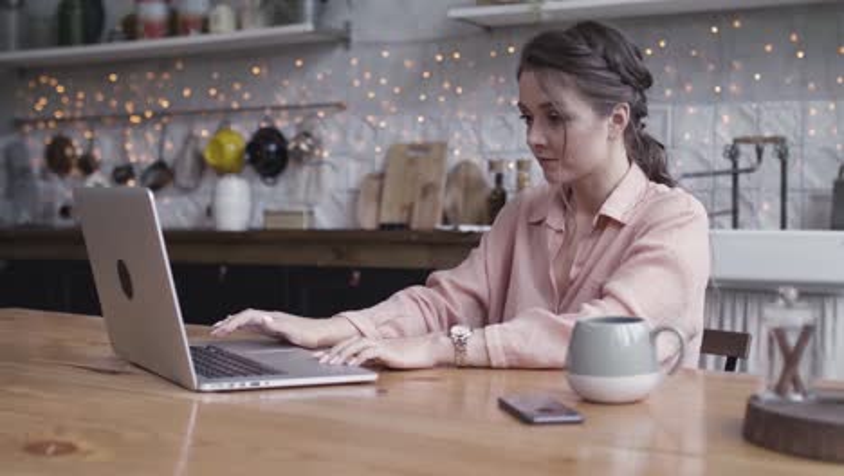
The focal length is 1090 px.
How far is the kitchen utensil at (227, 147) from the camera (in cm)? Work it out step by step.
Endpoints: (224, 125), (224, 174)
True size ≈ 20.1 cm
Size in pixels = 174 - 125 = 49 px
Distance = focal length * true size / size in pixels = 1090 * 20.1 / 49 = 447.1 cm
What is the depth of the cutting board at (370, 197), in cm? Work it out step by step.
Endpoints: (370, 173), (365, 229)
True size ≈ 21.6 cm
Size in pixels = sqrt((370 - 365)^2 + (229 - 173)^2) = 56 px
Distance = focal length * true size / size in pixels = 1090 * 21.6 / 56 = 420.4 cm
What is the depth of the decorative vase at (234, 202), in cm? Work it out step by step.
Endpoints: (231, 174), (231, 231)
True size ≈ 22.4 cm
Size in pixels = 231 - 174 = 57 px
Distance = focal length * true size / size in pixels = 1090 * 22.4 / 57 = 428.4 cm
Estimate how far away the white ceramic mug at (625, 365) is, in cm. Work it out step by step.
Endpoints: (566, 359), (684, 359)
True size ≈ 13.2 cm
Size in pixels = 684 - 566 = 118 px
Distance = focal length * true size / size in pixels = 1090 * 13.2 / 118 = 121.9 cm
